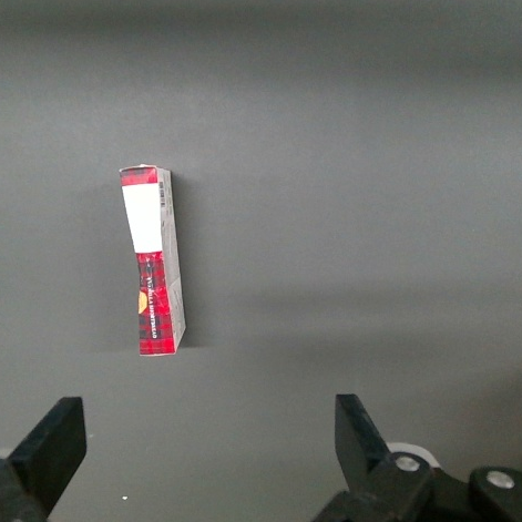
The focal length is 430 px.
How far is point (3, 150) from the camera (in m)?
0.51
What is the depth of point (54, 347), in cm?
55.8
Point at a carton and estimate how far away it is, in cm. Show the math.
Pixel: (153, 262)
Opposite edges: (144, 166), (165, 354)
Span in pixels = √((165 − 144)² + (354 − 166)²) = 189 px
Physical span ≈ 21.3 cm
Distance from the camera = focal length × physical span ÷ span in pixels = 430 × 21.3 ÷ 189 = 48.5 cm
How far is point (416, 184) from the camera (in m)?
0.52
